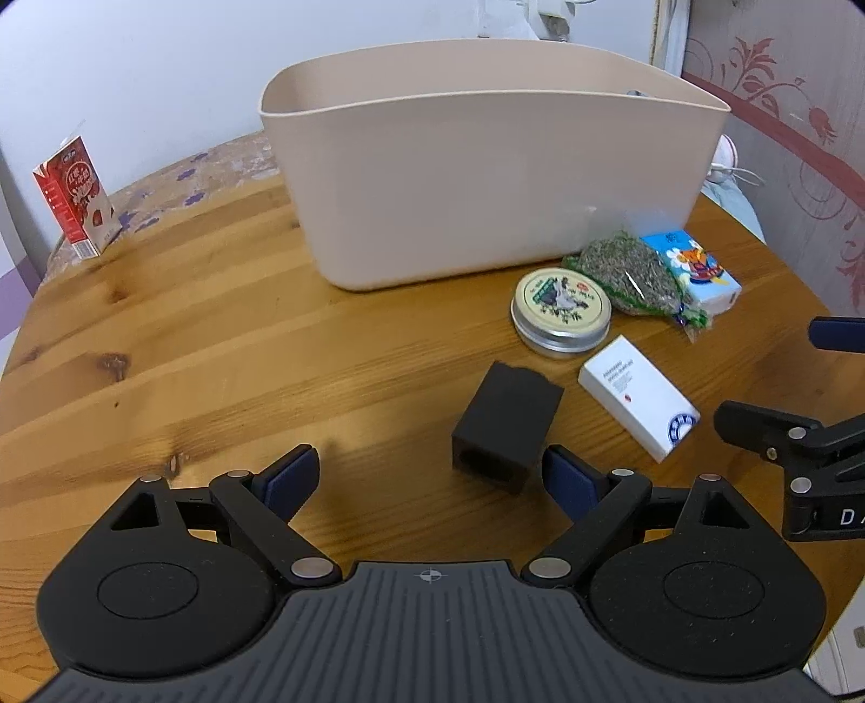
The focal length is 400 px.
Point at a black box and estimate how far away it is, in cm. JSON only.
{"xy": [500, 435], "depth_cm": 14.3}
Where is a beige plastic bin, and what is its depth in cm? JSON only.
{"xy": [425, 159], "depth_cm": 16.8}
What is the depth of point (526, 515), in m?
0.157
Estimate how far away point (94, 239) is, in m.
0.313
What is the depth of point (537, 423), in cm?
14.6
